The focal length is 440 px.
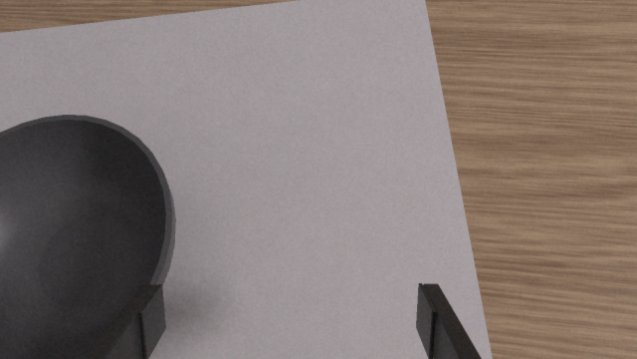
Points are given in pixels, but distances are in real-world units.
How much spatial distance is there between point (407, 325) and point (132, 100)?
21.8 cm

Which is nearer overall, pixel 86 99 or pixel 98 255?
pixel 98 255

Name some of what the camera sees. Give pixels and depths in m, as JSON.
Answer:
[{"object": "bowl", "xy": [77, 232], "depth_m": 0.252}]

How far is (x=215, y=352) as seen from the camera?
22.4cm

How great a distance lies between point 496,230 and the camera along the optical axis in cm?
23.6

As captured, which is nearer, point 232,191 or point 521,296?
point 521,296

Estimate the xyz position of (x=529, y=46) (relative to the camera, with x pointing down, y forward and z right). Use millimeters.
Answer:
(-83, 278, 132)

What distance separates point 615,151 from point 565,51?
0.230 ft

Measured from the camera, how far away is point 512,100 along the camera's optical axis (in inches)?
10.42

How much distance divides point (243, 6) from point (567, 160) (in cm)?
23.0

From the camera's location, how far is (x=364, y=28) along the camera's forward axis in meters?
0.295

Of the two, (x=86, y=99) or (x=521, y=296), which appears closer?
(x=521, y=296)

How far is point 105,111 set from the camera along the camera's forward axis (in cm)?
28.8

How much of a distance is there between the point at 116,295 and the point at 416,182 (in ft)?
0.568

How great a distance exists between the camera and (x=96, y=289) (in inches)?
9.39

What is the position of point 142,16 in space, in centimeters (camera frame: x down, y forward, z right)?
(-11.6, 31.8, -12.6)

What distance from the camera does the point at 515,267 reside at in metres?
0.228

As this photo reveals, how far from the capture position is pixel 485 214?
240 millimetres
